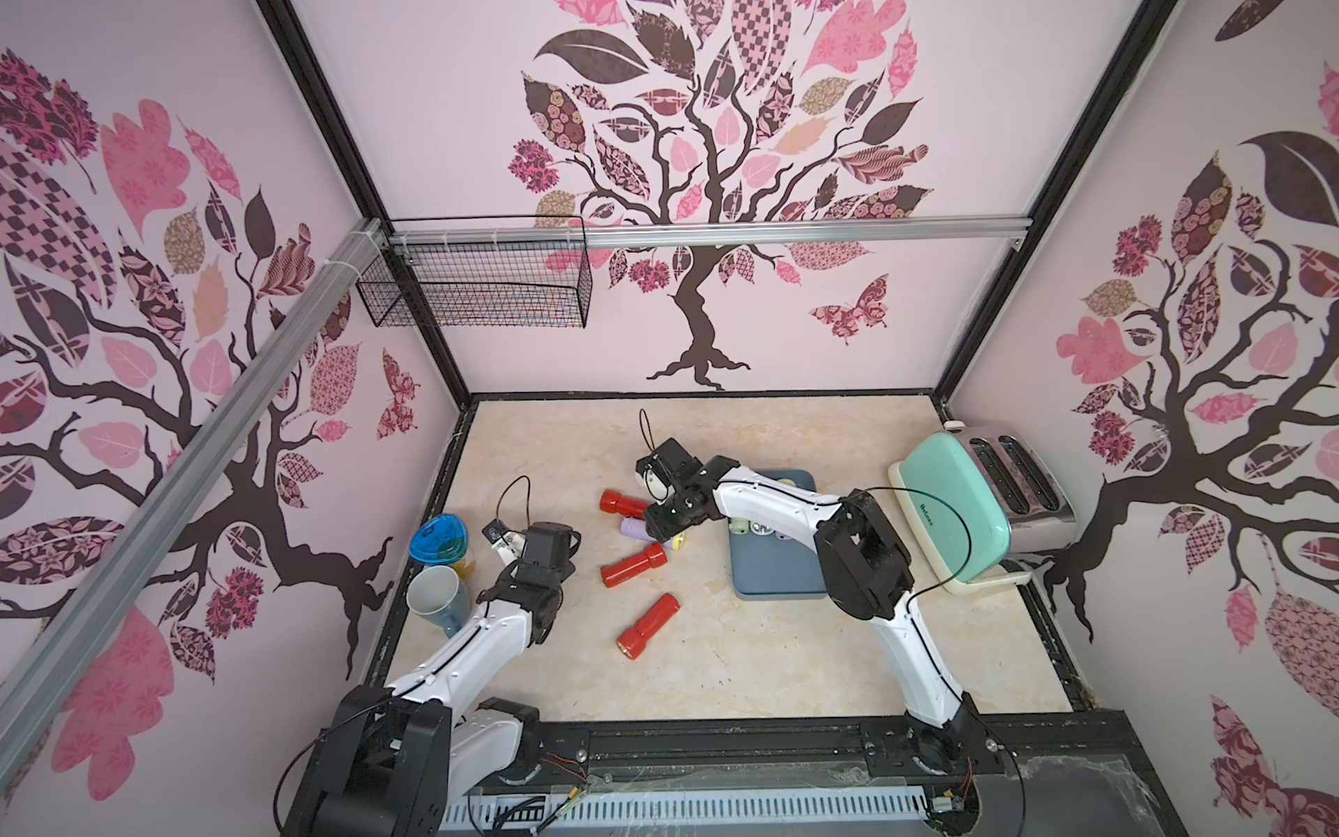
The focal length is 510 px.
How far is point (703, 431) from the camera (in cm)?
117.0
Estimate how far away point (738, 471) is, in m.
0.72
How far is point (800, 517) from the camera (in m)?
0.60
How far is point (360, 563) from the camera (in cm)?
88.8
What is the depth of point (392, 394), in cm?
98.8
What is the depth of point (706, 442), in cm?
113.8
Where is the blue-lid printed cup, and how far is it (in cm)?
(441, 538), 87.9 cm
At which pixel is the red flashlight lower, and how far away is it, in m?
(630, 645), 0.822 m
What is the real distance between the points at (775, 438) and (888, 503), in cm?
27.7
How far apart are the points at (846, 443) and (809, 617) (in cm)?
43.1
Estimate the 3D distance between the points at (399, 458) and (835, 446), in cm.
92.5
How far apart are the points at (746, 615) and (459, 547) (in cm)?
51.2
